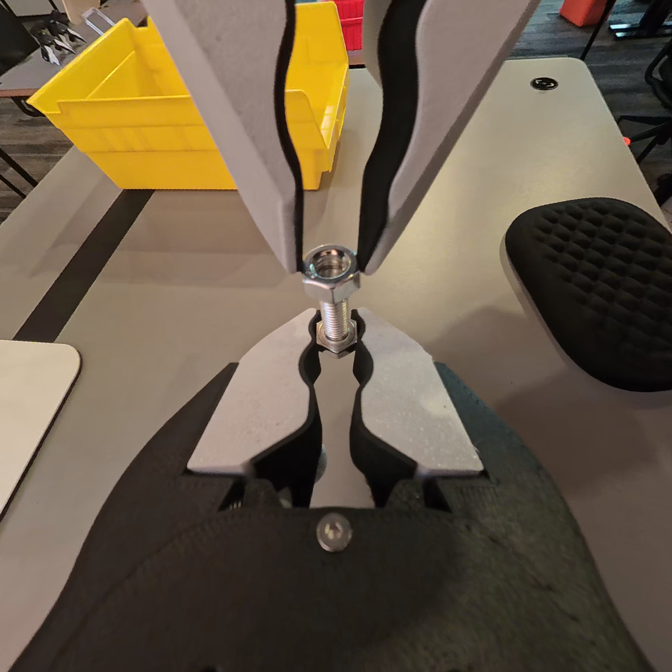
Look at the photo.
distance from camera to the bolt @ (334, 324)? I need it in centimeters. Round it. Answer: 10 cm
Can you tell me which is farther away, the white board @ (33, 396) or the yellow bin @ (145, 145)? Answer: the yellow bin
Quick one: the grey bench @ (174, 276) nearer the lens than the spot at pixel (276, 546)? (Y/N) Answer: N
